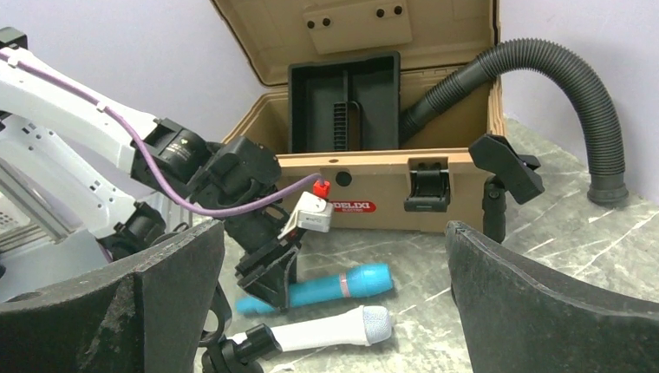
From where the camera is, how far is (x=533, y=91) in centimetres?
69.2

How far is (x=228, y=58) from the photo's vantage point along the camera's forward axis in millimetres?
800

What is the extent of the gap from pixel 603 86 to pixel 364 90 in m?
0.363

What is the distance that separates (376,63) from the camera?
2.063ft

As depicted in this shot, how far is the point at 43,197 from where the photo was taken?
828 mm

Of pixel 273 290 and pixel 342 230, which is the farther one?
pixel 342 230

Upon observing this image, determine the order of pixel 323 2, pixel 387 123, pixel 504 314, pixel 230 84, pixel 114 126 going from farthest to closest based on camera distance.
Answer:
pixel 230 84, pixel 387 123, pixel 323 2, pixel 114 126, pixel 504 314

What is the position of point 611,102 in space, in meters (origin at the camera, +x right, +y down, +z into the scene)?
(0.398, -0.118, 0.506)

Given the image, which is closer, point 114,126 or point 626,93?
point 114,126

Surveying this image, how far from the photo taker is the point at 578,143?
63.0 centimetres

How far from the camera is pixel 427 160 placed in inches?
18.95

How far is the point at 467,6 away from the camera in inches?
21.86

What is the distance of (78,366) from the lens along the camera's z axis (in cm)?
7.3

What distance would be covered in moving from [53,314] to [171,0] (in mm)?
788

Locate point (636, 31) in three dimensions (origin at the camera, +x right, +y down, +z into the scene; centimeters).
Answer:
(40.5, -20.5, 47.0)

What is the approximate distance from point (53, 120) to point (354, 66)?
0.436 meters

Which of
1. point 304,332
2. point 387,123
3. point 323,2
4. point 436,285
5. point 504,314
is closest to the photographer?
point 504,314

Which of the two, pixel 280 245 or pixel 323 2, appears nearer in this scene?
pixel 280 245

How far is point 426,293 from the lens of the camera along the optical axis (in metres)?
0.524

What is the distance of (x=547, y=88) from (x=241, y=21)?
0.555 metres

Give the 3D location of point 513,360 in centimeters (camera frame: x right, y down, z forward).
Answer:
(4.3, 4.0, 8.5)

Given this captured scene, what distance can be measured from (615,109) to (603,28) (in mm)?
121

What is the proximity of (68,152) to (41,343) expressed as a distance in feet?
1.871
